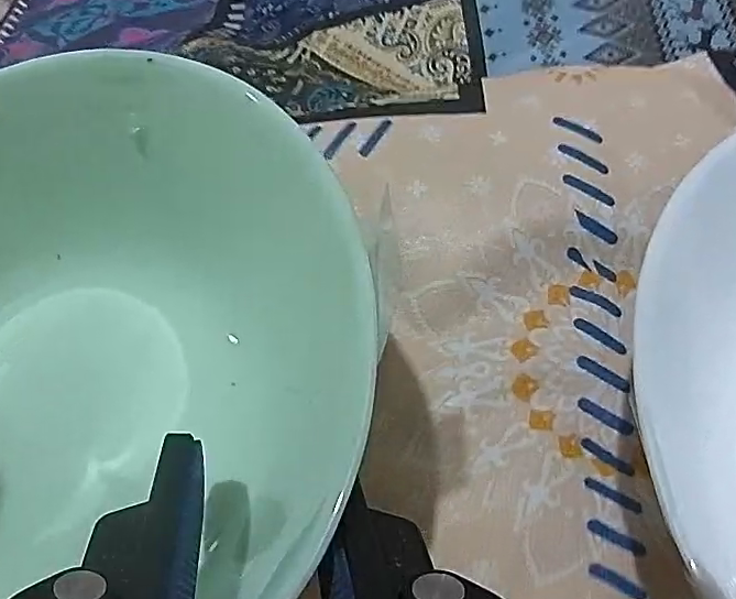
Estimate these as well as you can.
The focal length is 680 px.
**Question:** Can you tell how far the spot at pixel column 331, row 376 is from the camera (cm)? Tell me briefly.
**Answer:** Close to 11.8 centimetres.

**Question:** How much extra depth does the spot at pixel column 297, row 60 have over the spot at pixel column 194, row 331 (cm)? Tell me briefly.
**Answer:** The gap is 16.4 centimetres.

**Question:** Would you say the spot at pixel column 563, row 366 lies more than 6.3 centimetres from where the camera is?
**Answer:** Yes

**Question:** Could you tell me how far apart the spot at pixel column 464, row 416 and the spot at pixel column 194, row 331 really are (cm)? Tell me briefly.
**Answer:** Somewhere around 6.7 centimetres.

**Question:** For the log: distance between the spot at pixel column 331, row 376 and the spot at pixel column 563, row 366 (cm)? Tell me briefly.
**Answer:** About 6.6 centimetres apart.

